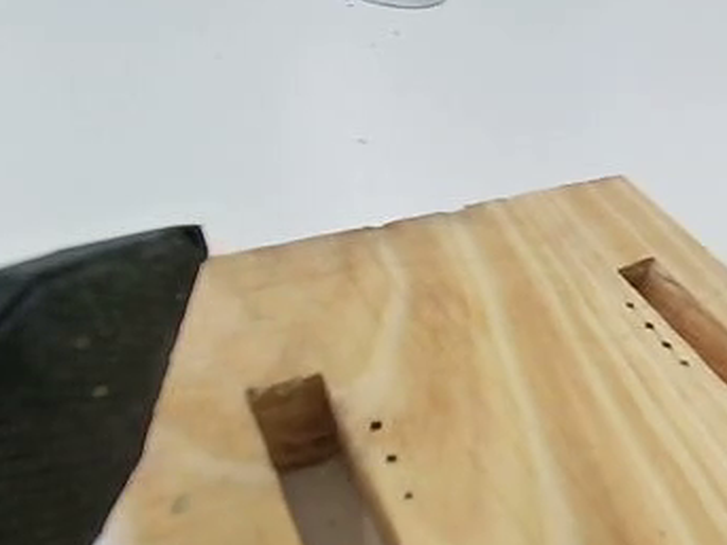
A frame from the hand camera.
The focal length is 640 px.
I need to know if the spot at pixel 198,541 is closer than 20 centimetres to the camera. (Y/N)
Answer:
Y.
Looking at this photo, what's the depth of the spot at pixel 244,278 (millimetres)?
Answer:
Approximately 154 millimetres.
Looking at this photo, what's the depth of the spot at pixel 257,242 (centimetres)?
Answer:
Approximately 17.8 centimetres.
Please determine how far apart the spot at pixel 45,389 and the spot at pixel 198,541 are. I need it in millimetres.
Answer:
Approximately 52 millimetres.
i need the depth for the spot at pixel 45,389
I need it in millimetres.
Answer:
Approximately 70 millimetres.
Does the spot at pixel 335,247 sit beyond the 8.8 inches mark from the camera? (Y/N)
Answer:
N.
